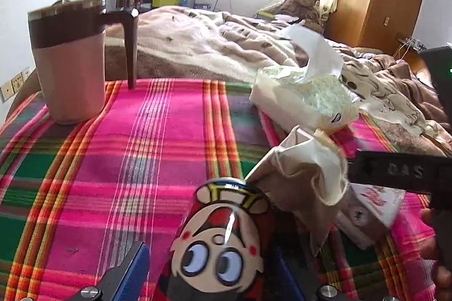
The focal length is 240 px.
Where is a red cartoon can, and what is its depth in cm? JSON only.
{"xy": [208, 292], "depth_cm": 8.5}
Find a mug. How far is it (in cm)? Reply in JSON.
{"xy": [66, 31], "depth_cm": 15.0}
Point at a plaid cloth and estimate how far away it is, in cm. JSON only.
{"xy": [53, 203], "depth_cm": 15.1}
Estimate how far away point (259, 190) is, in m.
0.120
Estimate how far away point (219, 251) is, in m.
0.096
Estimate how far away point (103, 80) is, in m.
0.222
